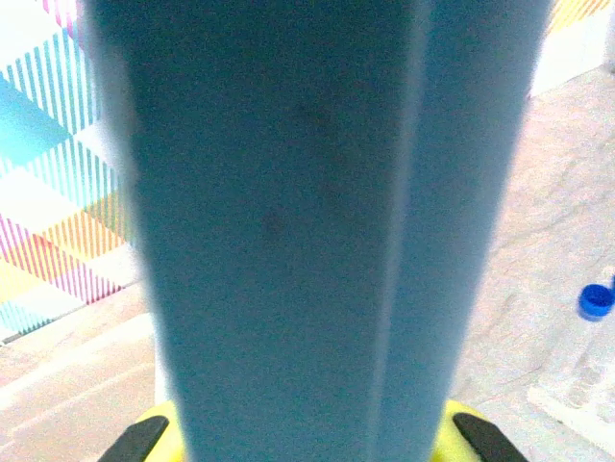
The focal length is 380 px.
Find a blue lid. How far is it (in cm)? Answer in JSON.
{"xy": [597, 298], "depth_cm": 20.3}
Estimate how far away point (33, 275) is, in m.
0.609
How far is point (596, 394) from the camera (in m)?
0.308
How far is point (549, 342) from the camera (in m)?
0.341
